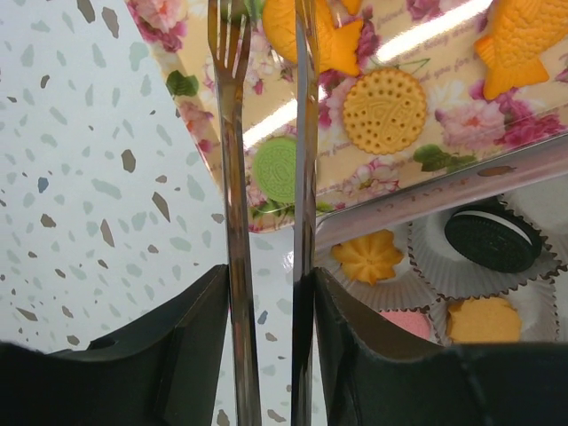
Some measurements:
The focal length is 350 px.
**How far away is the pink cookie near (414, 323) from the hand's fingertips? A rough figure will do. Answer in a sentence.**
Measured at the fingertips, my distance to the pink cookie near (414, 323) is 14 cm.

**left or right for the black sandwich cookie near (488, 235)
Answer in a sentence.**
Measured against the claw, the black sandwich cookie near (488, 235) lies right.

**The black sandwich cookie near (488, 235): still ahead of the fingertips after they advance 6 cm in the direction they face? True or false?**
False

**From fingertips to the floral tray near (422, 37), what's the distance? A rough figure will do. Answer in a sentence.**
The floral tray sits 15 cm from the gripper's fingertips.

